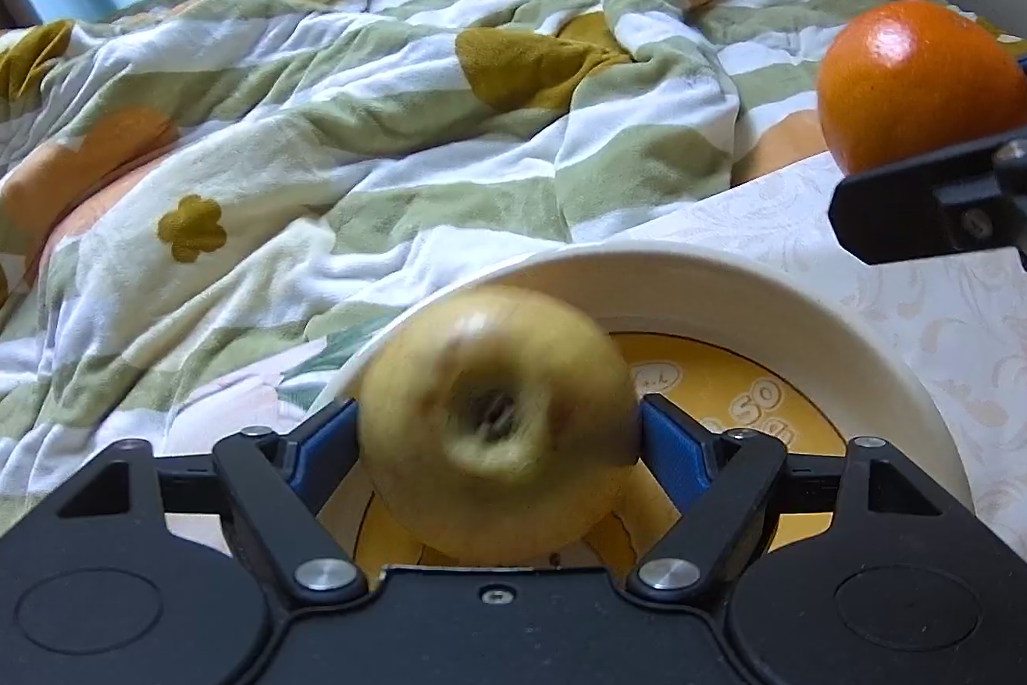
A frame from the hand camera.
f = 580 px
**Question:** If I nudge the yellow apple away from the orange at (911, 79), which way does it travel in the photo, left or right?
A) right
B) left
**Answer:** B

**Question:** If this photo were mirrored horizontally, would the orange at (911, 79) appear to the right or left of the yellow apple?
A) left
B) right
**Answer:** A

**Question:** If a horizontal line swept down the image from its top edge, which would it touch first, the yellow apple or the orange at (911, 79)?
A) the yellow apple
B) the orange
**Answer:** B

